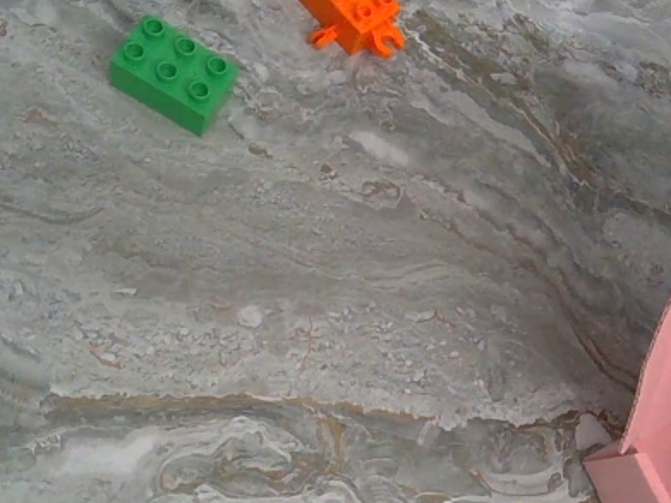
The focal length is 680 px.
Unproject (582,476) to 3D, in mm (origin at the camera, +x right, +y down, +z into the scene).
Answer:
(121, 110, 318)

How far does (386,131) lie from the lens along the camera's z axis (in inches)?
14.05

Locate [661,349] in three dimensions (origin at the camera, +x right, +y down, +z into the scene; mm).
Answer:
(117, 35, 235)

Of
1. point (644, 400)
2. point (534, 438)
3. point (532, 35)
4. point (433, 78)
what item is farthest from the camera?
point (532, 35)

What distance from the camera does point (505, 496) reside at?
303 millimetres

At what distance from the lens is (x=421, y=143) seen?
0.36m

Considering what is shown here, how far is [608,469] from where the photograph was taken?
302mm

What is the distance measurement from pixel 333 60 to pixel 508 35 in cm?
11.7

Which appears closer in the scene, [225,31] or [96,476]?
[96,476]

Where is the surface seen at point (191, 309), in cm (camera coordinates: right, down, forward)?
(-6.2, 2.6, 29.3)

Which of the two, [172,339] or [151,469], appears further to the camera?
[172,339]

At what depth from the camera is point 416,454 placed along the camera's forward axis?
0.979 feet

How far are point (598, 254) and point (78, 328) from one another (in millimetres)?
269

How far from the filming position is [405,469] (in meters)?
0.29

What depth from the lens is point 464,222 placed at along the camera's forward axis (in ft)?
1.15

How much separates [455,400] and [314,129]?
0.15 meters

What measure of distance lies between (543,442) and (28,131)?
0.908ft

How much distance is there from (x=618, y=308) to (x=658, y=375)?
4.79 inches

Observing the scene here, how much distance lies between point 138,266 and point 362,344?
0.347ft

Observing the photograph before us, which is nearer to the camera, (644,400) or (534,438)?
(644,400)

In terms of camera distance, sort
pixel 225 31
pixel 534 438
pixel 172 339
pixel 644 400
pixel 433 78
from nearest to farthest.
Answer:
pixel 644 400
pixel 172 339
pixel 534 438
pixel 225 31
pixel 433 78

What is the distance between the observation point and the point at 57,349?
0.27 m

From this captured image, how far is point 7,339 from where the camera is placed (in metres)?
0.27
